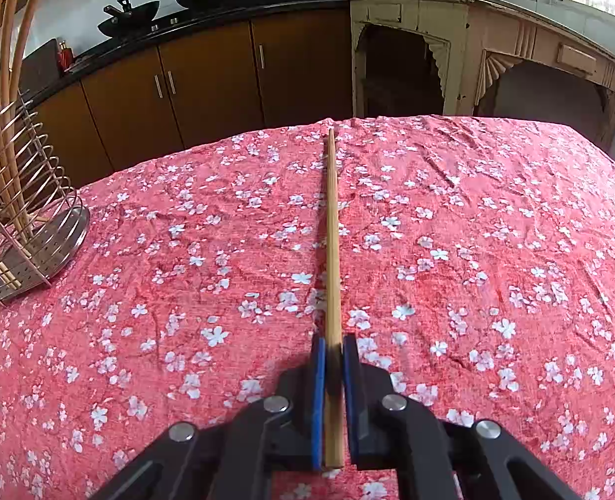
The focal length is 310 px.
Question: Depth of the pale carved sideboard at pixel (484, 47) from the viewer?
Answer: About 0.416 meters.

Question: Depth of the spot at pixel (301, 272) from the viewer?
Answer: About 0.156 meters.

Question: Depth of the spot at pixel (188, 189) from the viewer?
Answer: About 0.221 meters.

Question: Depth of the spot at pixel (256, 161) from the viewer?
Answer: About 0.240 meters.

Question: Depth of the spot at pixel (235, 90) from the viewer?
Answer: About 1.095 meters.

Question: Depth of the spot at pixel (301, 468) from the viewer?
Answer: About 0.062 meters.

